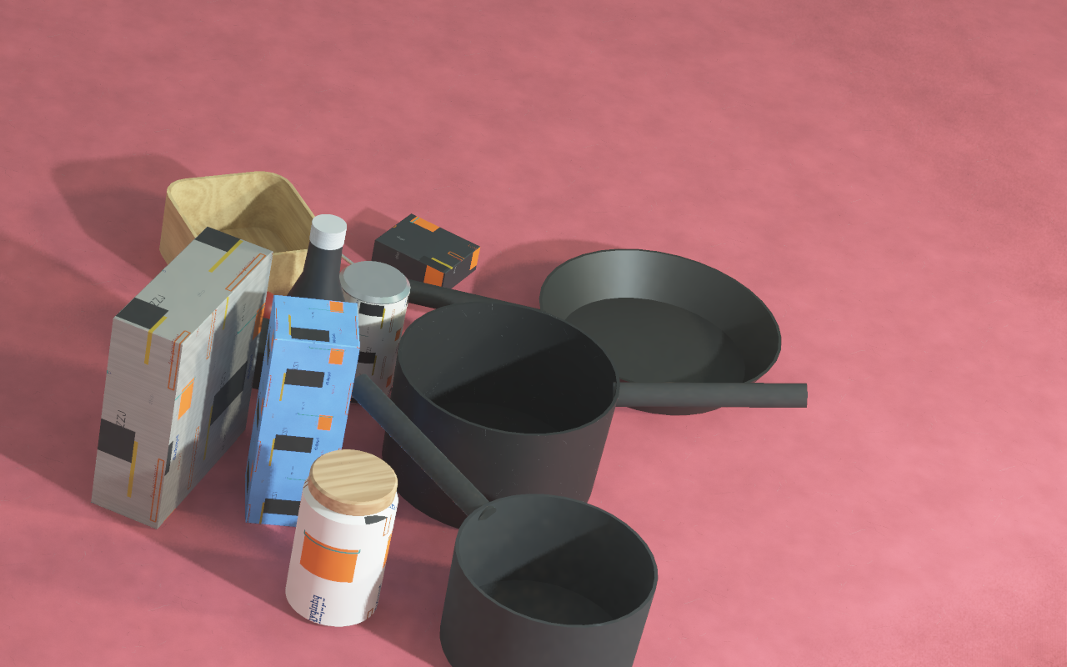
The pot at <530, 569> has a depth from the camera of 2.4m.
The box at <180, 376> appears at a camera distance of 2.3m.
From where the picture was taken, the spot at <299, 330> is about 2.4m away.
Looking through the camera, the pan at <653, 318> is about 2.8m away.
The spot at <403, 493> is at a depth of 2.5m.
